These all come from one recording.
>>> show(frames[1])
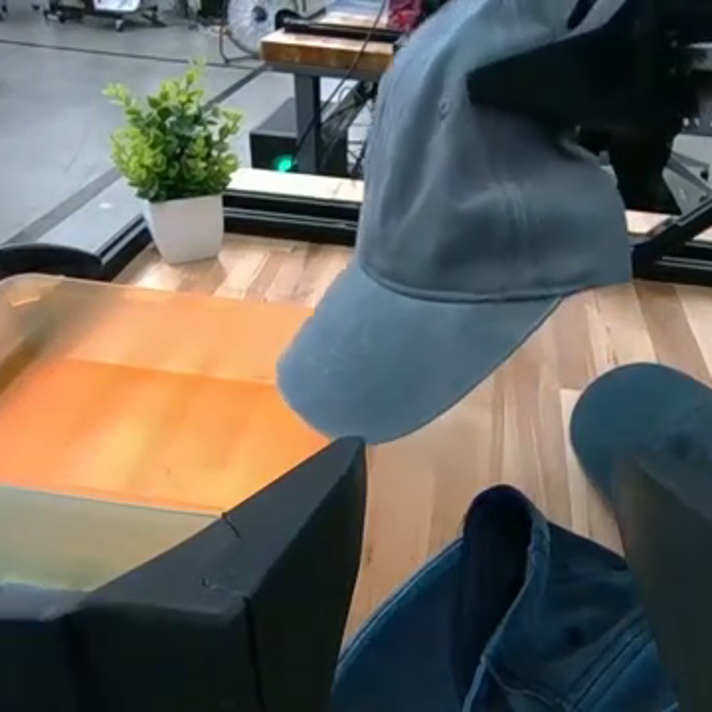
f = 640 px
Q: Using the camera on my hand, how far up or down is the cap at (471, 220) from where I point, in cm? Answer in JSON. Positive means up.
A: {"up_cm": 2.0}
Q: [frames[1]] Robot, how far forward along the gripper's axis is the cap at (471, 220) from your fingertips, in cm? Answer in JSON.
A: {"answer_cm": 17.0}
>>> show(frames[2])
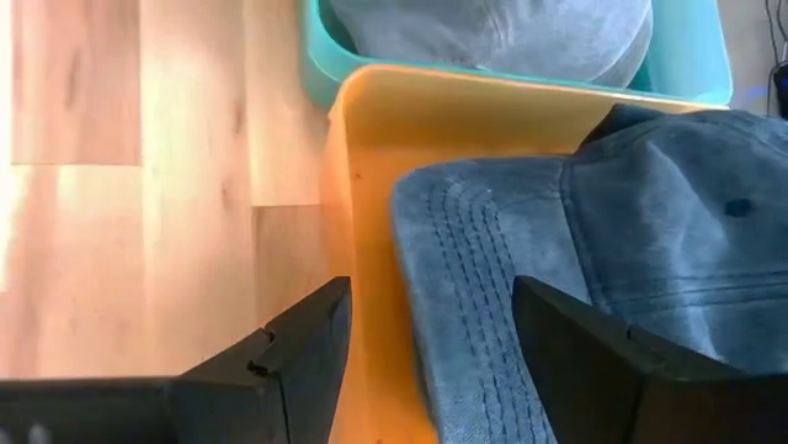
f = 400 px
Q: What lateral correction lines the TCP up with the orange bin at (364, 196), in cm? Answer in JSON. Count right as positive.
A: {"right_cm": -2.9}
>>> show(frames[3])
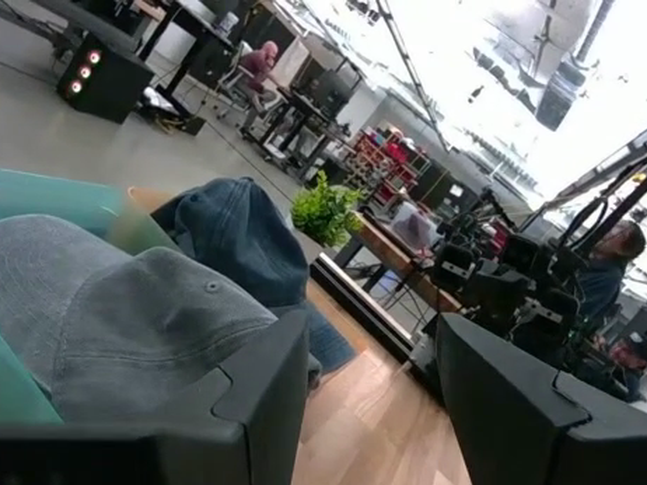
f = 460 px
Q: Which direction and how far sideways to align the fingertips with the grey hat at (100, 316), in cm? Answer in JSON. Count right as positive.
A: {"right_cm": -14.5}
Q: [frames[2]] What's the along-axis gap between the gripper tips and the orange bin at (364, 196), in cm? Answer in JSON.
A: {"answer_cm": 9.1}
